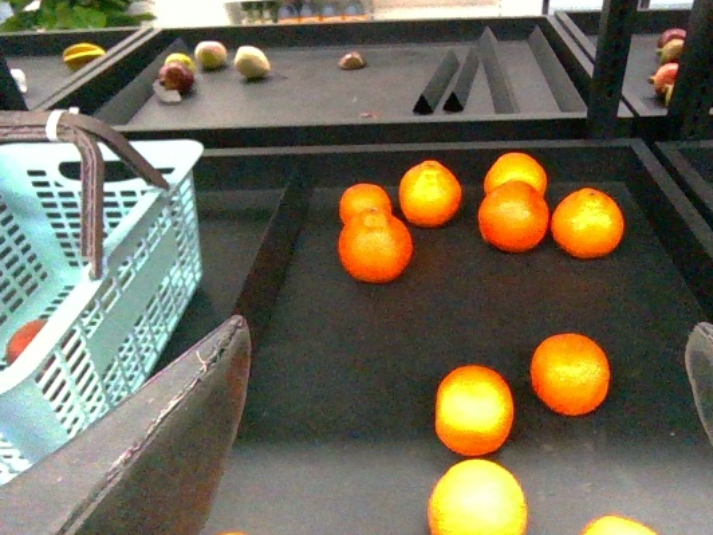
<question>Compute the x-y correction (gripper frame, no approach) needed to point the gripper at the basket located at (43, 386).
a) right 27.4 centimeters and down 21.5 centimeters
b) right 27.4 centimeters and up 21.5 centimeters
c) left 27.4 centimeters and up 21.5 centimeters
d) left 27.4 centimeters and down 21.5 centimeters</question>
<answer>d)</answer>
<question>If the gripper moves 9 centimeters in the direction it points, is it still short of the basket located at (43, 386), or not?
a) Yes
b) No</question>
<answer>a)</answer>
